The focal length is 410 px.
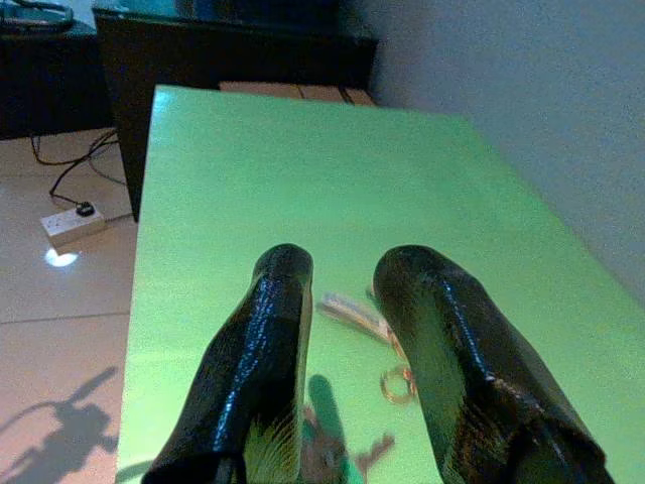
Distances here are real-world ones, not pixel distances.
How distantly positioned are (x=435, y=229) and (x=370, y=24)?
0.666 metres

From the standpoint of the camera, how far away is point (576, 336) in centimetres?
33.6

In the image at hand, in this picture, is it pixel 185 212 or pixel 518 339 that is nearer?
pixel 518 339

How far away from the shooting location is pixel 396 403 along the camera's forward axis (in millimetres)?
261

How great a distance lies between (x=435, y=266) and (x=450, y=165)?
1.508 ft

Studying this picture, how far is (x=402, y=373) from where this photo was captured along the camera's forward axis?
0.276 m

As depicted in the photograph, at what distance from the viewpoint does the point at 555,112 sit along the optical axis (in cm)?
46.1

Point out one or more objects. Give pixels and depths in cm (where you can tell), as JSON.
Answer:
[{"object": "small ring", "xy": [392, 382]}, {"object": "keys", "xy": [358, 314], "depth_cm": 29.8}]

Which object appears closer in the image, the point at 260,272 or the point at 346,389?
the point at 260,272

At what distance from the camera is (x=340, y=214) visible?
39.2 centimetres

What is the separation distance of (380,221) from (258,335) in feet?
1.115

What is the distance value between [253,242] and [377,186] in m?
0.164

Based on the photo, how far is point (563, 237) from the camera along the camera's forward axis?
440 mm

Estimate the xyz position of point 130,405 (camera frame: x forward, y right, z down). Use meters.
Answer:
(0.229, -0.108, 0.093)

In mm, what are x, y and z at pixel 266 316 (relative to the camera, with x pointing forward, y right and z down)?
(67, -9, 12)

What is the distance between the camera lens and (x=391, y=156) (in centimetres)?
49.4

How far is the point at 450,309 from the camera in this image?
0.070m

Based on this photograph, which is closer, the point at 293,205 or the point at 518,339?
the point at 518,339
